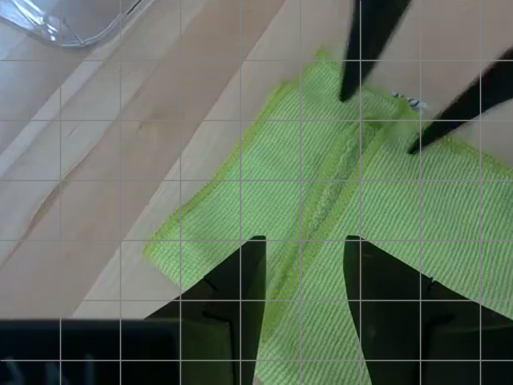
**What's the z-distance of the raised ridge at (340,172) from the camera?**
188 millimetres.

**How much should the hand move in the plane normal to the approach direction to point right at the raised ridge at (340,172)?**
26 millimetres right; 3 millimetres up.

